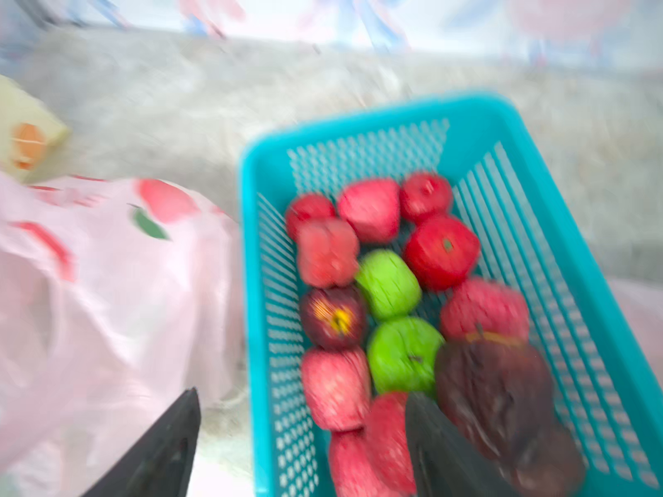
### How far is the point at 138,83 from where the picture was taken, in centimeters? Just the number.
45.0

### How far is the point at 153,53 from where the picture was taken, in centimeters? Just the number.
47.2

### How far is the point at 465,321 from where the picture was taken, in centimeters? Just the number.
24.7

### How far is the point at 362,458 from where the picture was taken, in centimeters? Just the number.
21.6

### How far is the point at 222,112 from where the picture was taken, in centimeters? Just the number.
42.2

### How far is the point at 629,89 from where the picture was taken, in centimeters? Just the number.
41.0

